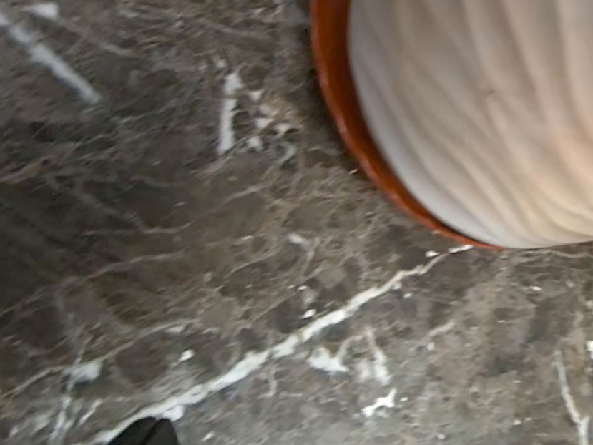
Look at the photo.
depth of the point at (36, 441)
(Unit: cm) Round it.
21 centimetres
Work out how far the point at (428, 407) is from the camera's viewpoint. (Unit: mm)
252 millimetres
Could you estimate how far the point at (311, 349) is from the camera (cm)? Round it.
24 centimetres
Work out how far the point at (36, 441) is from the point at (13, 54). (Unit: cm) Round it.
14 centimetres
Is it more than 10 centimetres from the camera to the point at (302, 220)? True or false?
true
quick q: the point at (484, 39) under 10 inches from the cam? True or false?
true
